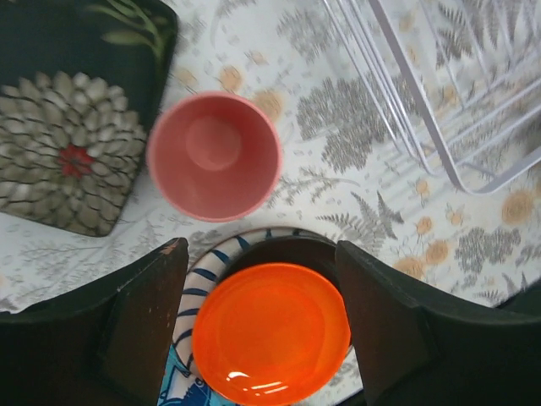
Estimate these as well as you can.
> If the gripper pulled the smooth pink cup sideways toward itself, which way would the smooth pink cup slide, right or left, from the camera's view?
Right.
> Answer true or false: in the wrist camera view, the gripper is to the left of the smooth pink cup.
False.
